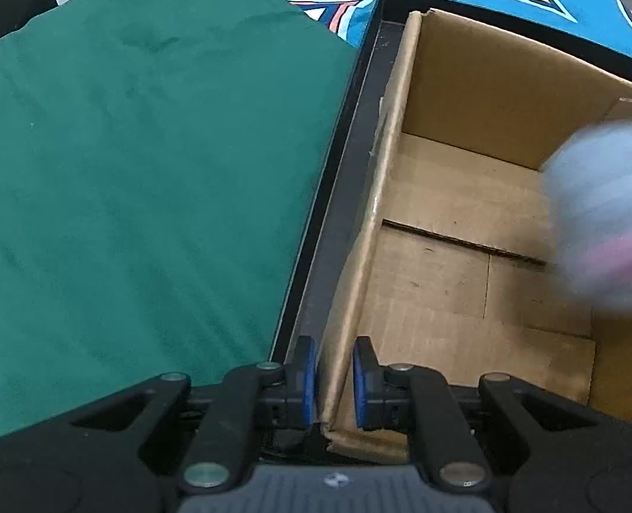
> What's the camera's distance to the surface at (321, 29)? Measure in centimetres. Just the number.
33.1
> Ranking the surface at (59, 80) and the surface at (328, 396) by distance from the camera, which comes out farther?
surface at (59, 80)
> I want to know how far the surface at (191, 345) is from the surface at (384, 60). Measure in centimetres. Just the number.
24.7
> I need to know which of the surface at (384, 60) and the surface at (191, 345) is farther from the camera.
surface at (384, 60)
> the surface at (529, 91) further than 9cm from cam
yes
> what depth is the surface at (251, 304) at
Measure in centimetres. Just the number.
24.0
> How far are the surface at (251, 304) and the surface at (328, 396) from each other? Measure in centimetres. Just the number.
12.4
> Now find how far the surface at (59, 80) is from the surface at (529, 91). Measure in centimetres. Just the number.
36.4
